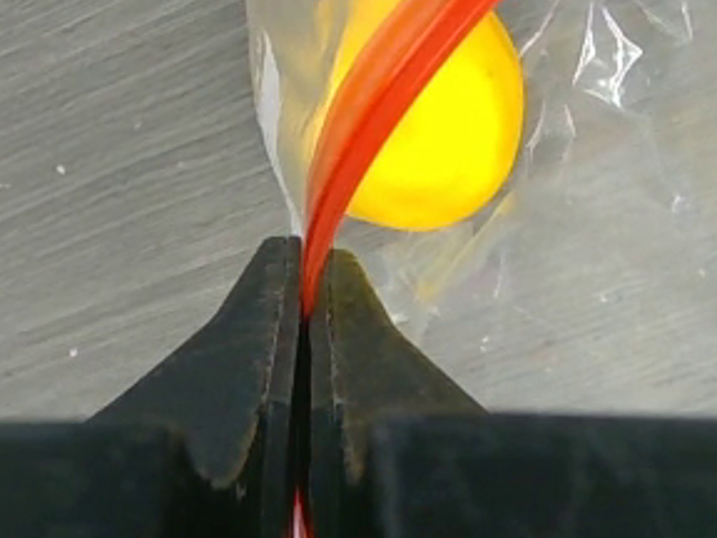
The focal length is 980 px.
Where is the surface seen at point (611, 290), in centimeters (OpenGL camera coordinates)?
(8.9, -0.7, -35.3)

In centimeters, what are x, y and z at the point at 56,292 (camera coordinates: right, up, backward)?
(-12.0, -0.9, -38.5)

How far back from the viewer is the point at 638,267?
1.149ft

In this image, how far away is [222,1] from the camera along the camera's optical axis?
1.159ft

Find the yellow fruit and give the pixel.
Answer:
(431, 103)

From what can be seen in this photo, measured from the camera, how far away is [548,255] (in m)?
0.35

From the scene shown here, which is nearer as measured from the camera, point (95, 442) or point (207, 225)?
point (95, 442)

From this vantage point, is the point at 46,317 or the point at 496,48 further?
the point at 46,317

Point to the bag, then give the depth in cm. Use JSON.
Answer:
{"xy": [688, 150], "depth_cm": 34.0}

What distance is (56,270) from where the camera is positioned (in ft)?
1.26

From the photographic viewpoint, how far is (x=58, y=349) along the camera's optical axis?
0.39 meters

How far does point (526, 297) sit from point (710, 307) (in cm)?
6.3

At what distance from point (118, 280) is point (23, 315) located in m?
0.04

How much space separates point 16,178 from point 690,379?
26.4 cm

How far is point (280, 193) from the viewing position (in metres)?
0.36

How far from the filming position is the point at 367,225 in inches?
14.15

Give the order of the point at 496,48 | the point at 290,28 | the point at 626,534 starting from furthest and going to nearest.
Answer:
the point at 290,28
the point at 496,48
the point at 626,534

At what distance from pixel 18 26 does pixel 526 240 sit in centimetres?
21.0

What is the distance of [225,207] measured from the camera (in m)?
0.37
